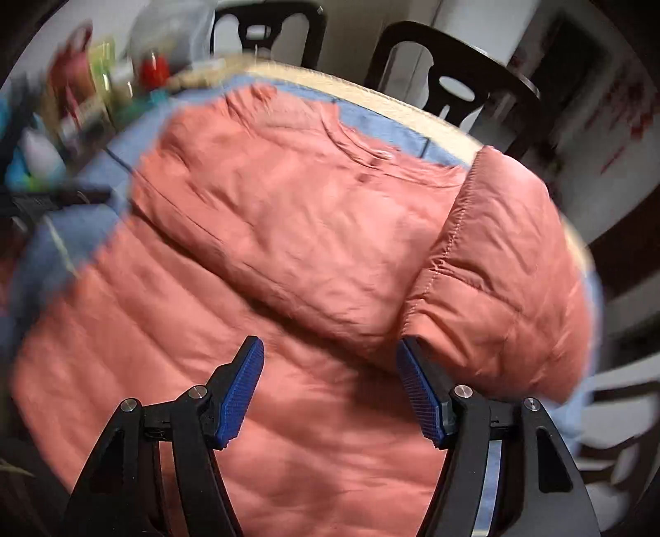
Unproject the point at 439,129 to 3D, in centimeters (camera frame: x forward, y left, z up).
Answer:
(37.1, -19.8, 26.3)

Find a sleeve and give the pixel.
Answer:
(507,267)

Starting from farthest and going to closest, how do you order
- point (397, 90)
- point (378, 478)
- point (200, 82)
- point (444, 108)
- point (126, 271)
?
1. point (397, 90)
2. point (444, 108)
3. point (200, 82)
4. point (126, 271)
5. point (378, 478)

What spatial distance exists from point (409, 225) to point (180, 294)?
0.215 metres

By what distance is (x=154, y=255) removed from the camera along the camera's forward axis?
0.187 meters

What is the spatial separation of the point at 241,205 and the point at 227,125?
126 millimetres

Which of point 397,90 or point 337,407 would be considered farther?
point 397,90

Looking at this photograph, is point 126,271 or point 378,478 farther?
point 126,271

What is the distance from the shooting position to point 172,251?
0.194 m

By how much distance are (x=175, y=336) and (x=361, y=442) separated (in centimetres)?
16.6

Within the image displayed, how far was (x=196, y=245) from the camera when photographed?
0.197 meters

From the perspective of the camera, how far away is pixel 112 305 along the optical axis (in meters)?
0.168

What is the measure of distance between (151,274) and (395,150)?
32.7cm

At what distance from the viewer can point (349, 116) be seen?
0.327m

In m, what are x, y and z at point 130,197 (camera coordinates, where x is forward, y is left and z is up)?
(0.216, 0.227, 0.090)

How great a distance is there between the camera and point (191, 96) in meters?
0.343

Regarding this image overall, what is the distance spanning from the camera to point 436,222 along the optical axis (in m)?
0.239

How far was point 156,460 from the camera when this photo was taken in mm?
48
